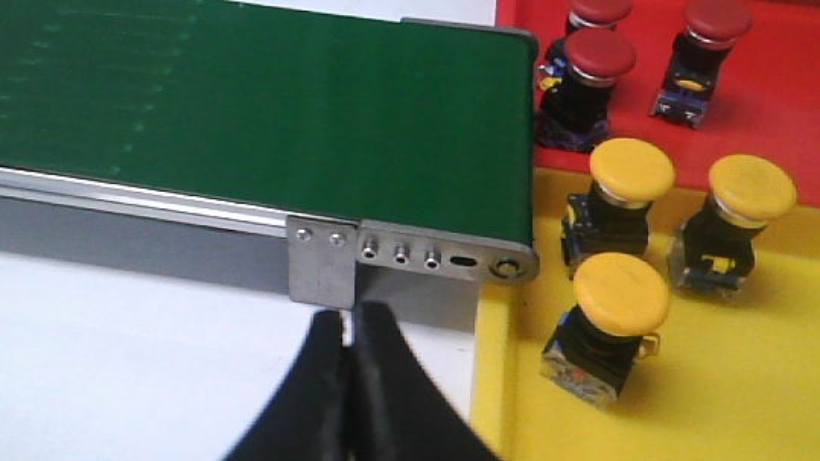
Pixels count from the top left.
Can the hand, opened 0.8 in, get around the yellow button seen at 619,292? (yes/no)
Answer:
No.
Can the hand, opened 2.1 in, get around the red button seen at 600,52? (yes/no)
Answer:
Yes.
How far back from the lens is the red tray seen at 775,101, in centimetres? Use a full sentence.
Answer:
In this image, the depth of the red tray seen at 775,101 is roughly 49.4 cm.
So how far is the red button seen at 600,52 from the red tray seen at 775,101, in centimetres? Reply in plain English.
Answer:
Straight-line distance, the red button seen at 600,52 to the red tray seen at 775,101: 17.0 cm.
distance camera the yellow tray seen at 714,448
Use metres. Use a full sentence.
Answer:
The yellow tray seen at 714,448 is at a depth of 0.336 m.
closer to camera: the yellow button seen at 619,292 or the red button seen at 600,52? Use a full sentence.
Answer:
Comparing how far the yellow button seen at 619,292 and the red button seen at 600,52 are from the camera, the nearer is the yellow button.
